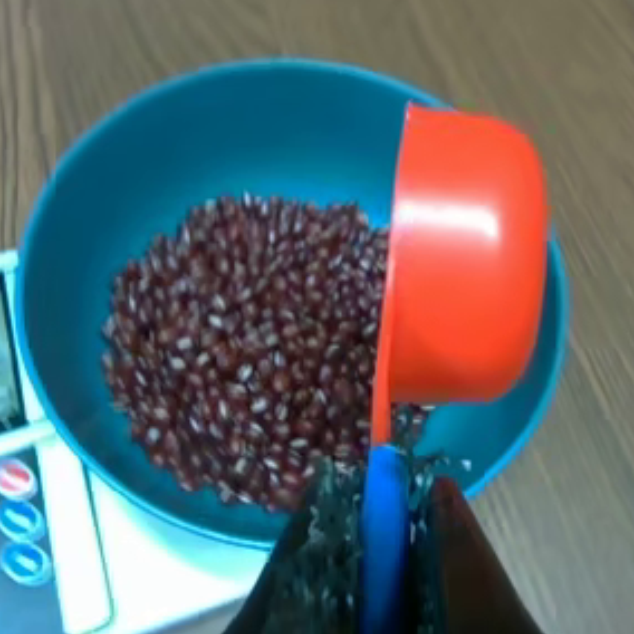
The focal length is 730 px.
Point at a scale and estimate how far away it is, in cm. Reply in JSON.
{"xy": [43, 570], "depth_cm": 23.9}
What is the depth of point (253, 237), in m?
0.282
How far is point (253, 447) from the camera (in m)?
0.240
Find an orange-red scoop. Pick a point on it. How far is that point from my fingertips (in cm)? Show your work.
Where the fingertips would meet: pixel (406, 513), depth ≈ 9.5 cm
Orange-red scoop: pixel (465, 280), depth ≈ 12.7 cm
Ahead = object depth − fingertip depth = 12.7 − 9.5 = 3.2 cm
Right of the fingertips ≈ 1.0 cm
Down from the fingertips ≈ -2.9 cm
Total distance = √(ahead² + right² + down²) = √(3.2² + 1.0² + (-2.9)²) = 4.4 cm
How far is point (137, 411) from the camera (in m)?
0.231
